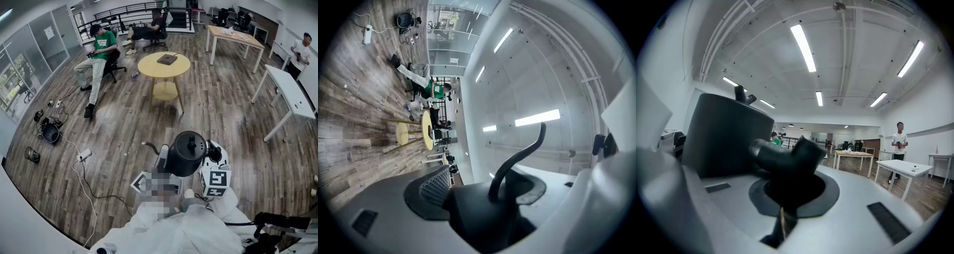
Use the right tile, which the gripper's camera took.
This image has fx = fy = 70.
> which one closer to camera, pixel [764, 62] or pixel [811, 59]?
Pixel [811, 59]
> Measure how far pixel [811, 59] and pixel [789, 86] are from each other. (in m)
2.75 metres
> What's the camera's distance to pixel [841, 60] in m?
1.86 metres
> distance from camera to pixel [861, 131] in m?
5.46 metres
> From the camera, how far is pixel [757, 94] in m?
4.98 metres
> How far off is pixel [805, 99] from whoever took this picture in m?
5.13 metres
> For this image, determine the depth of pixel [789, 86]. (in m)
4.04 metres
